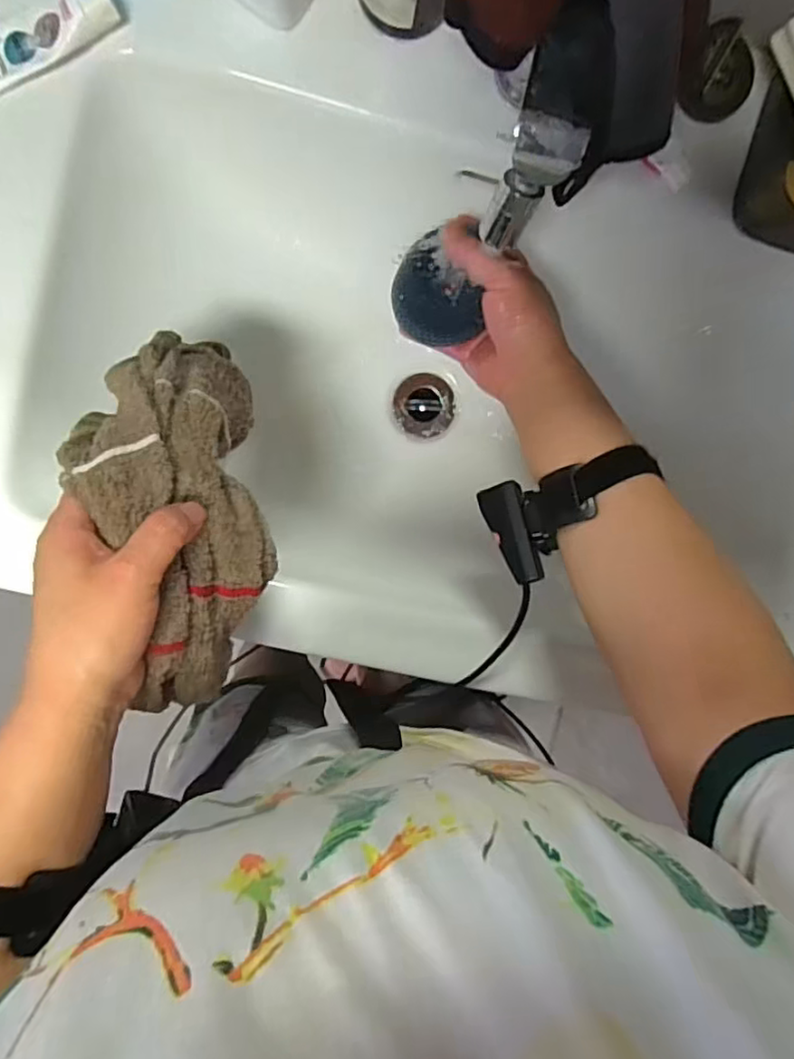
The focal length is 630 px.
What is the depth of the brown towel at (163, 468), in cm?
36.1
